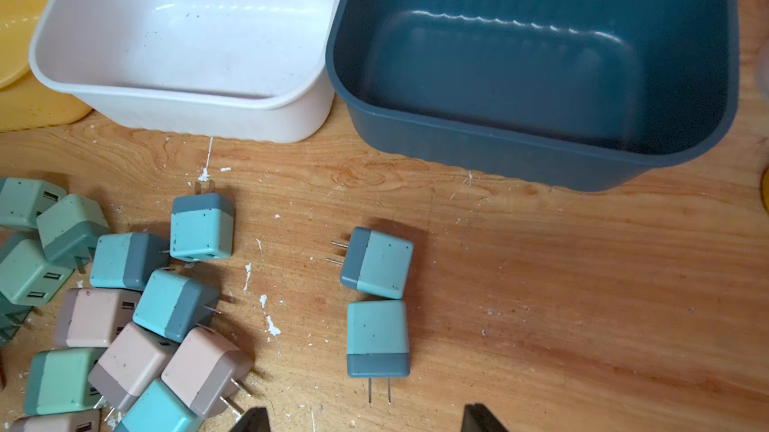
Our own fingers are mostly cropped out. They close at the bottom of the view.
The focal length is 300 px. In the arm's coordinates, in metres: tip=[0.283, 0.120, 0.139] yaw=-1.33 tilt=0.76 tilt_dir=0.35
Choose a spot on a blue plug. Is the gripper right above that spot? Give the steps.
Blue plug: pixel (376, 337)
Where the gripper would land: (383, 383)
Error right in the image ≈ -0.005 m
Error up in the image ≈ 0.027 m
Image right, in the arm's axes = (cos(yaw), sin(yaw)) = (cos(-1.33), sin(-1.33)) = (0.238, -0.971)
Image up, in the arm's axes = (-sin(yaw), cos(yaw)) = (0.971, 0.238)
Move = error right × image right + error up × image up = -0.005 × (0.238, -0.971) + 0.027 × (0.971, 0.238) = (0.025, 0.011) m
New position = tip + move = (0.283, 0.120) + (0.025, 0.011) = (0.308, 0.131) m
Distance to move = √(0.025² + 0.011²) = 0.027 m
Lined up (within 0.02 m)? 0.027 ≥ 0.02, so no
